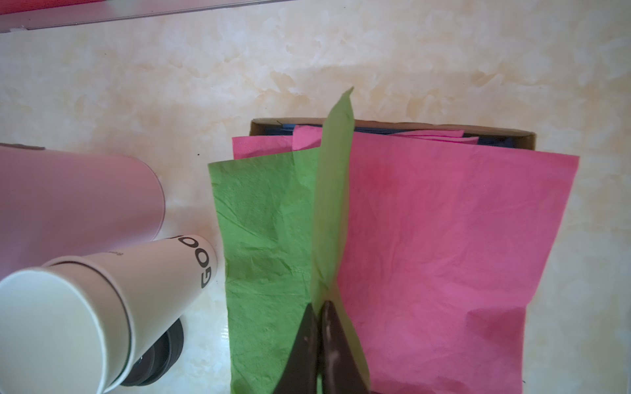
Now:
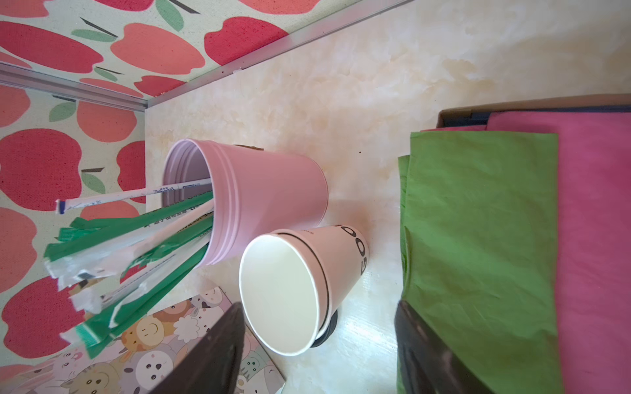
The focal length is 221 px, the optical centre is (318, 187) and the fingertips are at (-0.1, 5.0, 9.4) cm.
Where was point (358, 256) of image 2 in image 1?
[197, 269]
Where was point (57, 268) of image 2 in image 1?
out of view
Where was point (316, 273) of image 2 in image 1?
[109, 314]
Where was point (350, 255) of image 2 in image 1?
[184, 271]
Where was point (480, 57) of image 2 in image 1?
[298, 75]
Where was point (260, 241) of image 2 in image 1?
[18, 280]
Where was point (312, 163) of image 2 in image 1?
[142, 166]
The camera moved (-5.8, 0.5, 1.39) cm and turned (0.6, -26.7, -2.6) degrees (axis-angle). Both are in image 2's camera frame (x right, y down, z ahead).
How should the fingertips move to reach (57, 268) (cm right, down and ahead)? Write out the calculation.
Match in image 1: out of view, so can't triangulate
Estimated depth ~ 15.4 cm
Right of the camera ~ -18.3 cm
Down from the camera ~ 5.3 cm
From the fingertips = (right, down, depth) - fingertips = (-18.3, 5.3, 15.4) - (-0.1, 5.0, 9.4) = (-18.2, 0.3, 6.0) cm
Between the fingers? no
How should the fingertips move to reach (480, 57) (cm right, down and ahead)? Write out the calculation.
Match in image 1: (298, 75)
Lens distortion: small
With the camera's turn undone = (298, 75) rotated by (-0.6, 26.7, 2.6) degrees = (411, 71)
Disparity in x = 411 - 480 = -69 px
Pixels from centre = 411 - 318 = 93 px
Depth = (focal length * move right - pixels from centre * move ahead) / disparity = (221 * (-5.8) - 93 * 1.39) / (-69) = (-1281.8 - 129.27) / (-69) = -1411.07 / (-69) = 20.5 cm
Right of the camera ~ 15.1 cm
Down from the camera ~ -11.4 cm
From the fingertips = (right, down, depth) - fingertips = (15.1, -11.4, 20.5) - (-0.1, 5.0, 9.4) = (15.2, -16.4, 11.1) cm
Between the fingers? no
